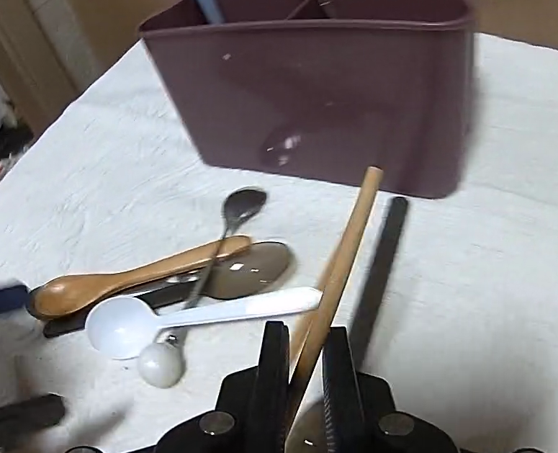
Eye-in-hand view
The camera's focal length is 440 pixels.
Who's farther from the camera here, pixel (380, 27) or pixel (227, 220)?
(A) pixel (227, 220) (B) pixel (380, 27)
Answer: (A)
When you look at this picture and think about how far things are from the camera, which would you say is nearer, pixel (530, 305) or pixel (354, 153)?
(A) pixel (354, 153) (B) pixel (530, 305)
Answer: (B)
Does pixel (48, 398) appear closer to the camera than pixel (341, 384) in this picture?
(A) Yes (B) No
Answer: (B)
What's the straight distance from pixel (341, 384) over to pixel (227, 220)?
(A) 188mm (B) 348mm (C) 645mm (D) 101mm
Answer: (A)
Find the depth of pixel (253, 194).
(A) 559mm (B) 277mm
Answer: (B)
